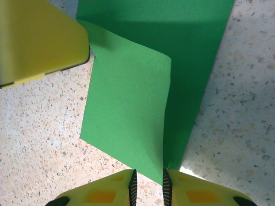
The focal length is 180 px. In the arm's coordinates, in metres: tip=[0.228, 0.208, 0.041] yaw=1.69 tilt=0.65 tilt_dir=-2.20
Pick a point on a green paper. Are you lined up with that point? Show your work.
Green paper: pixel (183, 68)
Going straight down, the gripper lands at: (173, 160)
Offset right in the picture ≈ 0.007 m
Offset up in the picture ≈ 0.061 m
Picture right, in the arm's axes = (cos(yaw), sin(yaw)) = (cos(1.69), sin(1.69)) = (-0.119, 0.993)
Picture up, in the arm's axes = (-sin(yaw), cos(yaw)) = (-0.993, -0.119)
Move = offset right × picture right + offset up × picture up = 0.007 × (-0.119, 0.993) + 0.061 × (-0.993, -0.119) = (-0.061, 0.000) m
Target = tip + move = (0.228, 0.208) + (-0.061, 0.000) = (0.167, 0.208) m
Distance to move = √((-0.061)² + 0.000²) = 0.061 m
Lined up (within 0.02 m)? 0.061 ≥ 0.02, so no
